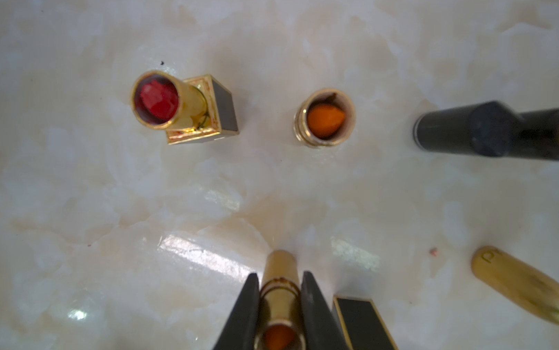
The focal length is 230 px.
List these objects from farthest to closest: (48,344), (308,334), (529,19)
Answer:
1. (48,344)
2. (529,19)
3. (308,334)

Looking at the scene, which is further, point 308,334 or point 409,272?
point 409,272

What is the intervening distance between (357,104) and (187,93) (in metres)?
0.090

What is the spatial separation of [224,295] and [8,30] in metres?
0.184

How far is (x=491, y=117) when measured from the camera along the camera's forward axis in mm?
84

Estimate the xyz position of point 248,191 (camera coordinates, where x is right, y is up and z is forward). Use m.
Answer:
(-0.017, -0.008, 0.131)

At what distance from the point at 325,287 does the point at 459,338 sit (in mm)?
81

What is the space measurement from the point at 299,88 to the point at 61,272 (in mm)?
170

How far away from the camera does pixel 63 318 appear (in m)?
0.143

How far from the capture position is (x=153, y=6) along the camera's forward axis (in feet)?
0.392

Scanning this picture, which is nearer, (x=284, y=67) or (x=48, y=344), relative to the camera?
(x=284, y=67)

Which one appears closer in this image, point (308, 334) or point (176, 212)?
point (308, 334)

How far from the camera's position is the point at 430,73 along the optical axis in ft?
0.397

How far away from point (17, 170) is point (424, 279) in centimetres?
24.0

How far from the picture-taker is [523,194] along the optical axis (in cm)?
12.8

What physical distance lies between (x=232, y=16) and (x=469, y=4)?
12.7cm

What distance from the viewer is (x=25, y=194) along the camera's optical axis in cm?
13.4

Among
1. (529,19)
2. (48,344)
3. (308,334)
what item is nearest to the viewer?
(308,334)

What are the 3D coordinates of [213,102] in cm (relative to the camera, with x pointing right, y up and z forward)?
(-2.6, 2.7, 9.0)

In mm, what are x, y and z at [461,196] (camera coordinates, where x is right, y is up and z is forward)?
(101, -10, 129)

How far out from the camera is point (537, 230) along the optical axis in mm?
130

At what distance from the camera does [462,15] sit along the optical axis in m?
0.117

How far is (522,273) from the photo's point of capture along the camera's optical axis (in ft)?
0.366
